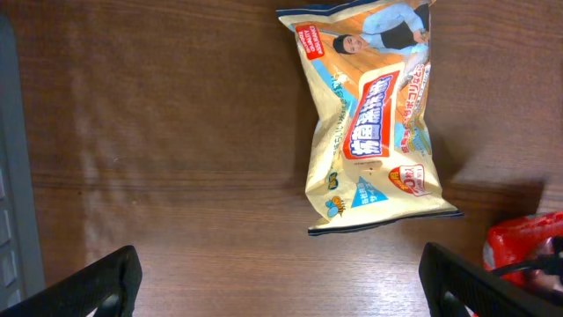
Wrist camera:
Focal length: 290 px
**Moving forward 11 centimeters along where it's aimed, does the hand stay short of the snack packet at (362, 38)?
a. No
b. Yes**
b.

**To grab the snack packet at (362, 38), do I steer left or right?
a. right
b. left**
a.

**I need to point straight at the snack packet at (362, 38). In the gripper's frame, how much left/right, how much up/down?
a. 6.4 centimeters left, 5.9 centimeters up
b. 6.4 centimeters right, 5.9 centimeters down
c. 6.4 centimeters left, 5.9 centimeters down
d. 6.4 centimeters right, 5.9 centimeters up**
d.

